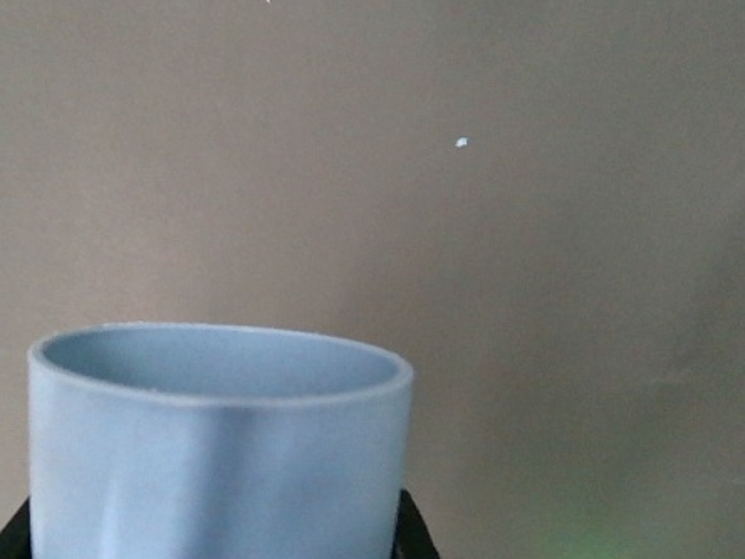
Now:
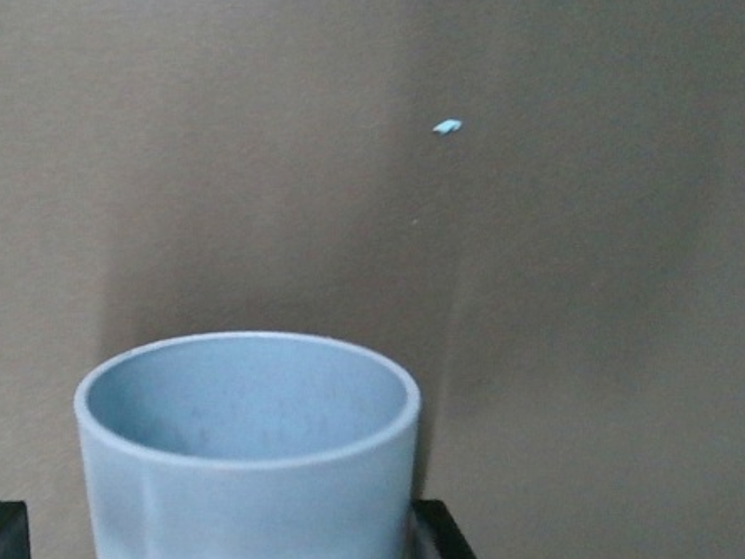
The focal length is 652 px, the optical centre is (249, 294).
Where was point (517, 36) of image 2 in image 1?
[486, 107]
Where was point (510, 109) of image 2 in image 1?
[480, 138]
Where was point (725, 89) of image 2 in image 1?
[573, 130]
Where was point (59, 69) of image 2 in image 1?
[289, 122]
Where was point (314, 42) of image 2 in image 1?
[399, 111]
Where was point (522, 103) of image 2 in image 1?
[485, 136]
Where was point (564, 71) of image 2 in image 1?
[505, 122]
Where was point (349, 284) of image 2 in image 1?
[406, 209]
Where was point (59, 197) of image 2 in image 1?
[287, 175]
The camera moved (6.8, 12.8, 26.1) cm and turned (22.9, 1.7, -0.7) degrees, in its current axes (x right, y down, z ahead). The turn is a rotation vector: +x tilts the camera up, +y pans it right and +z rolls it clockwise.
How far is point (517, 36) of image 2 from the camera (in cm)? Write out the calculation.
In image 1: (486, 107)
Lens distortion: small
With the camera's turn undone = (486, 107) rotated by (-22.9, -1.7, 0.7) degrees = (458, 376)
Parallax in y = 376 - 36 = 340 px
Pixels from centre = 376 - 294 = 82 px
Depth = (focal length * move down - pixels from centre * move ahead) / parallax = (652 * 12.8 - 82 * 26.1) / 340 = (8345.6 - 2140.2) / 340 = 6205.4 / 340 = 18.3 cm
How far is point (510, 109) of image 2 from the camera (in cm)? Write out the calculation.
In image 1: (480, 138)
Lens distortion: small
With the camera's turn undone = (480, 138) rotated by (-22.9, -1.7, 0.7) degrees = (456, 405)
Parallax in y = 405 - 109 = 296 px
Pixels from centre = 405 - 294 = 111 px
Depth = (focal length * move down - pixels from centre * move ahead) / parallax = (652 * 12.8 - 111 * 26.1) / 296 = (8345.6 - 2897.1) / 296 = 5448.5 / 296 = 18.4 cm
